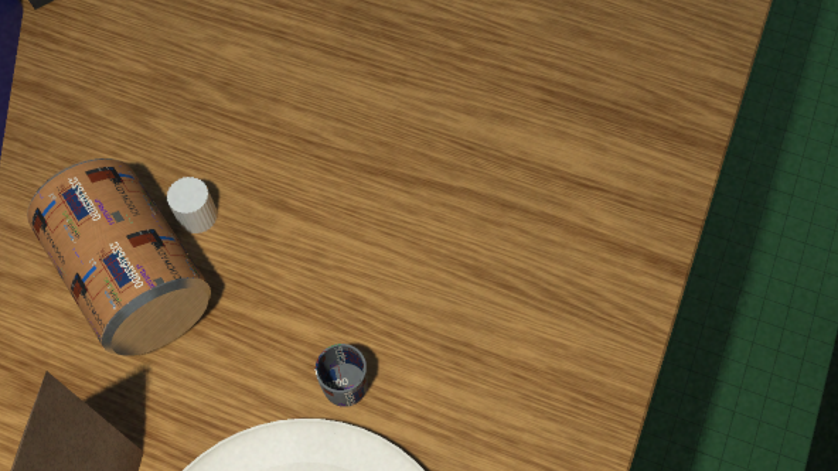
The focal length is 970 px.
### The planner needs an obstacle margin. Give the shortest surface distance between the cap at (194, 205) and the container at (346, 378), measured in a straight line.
Roughly 13.3 cm

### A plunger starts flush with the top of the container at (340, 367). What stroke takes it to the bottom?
Roughly 3.3 cm

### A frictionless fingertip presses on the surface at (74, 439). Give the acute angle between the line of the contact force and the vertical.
Roughly 90°

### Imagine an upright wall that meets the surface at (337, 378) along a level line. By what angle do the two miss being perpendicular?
Roughly 0°

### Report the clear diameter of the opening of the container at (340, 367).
Roughly 2.8 cm

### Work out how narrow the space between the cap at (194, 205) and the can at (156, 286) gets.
Roughly 0.8 cm

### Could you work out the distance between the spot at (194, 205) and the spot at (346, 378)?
Roughly 15.3 cm

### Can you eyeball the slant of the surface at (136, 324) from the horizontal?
Roughly 90°

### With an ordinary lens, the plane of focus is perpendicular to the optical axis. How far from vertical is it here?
Roughly 64°

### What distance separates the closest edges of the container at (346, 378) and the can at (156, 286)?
Roughly 8.3 cm

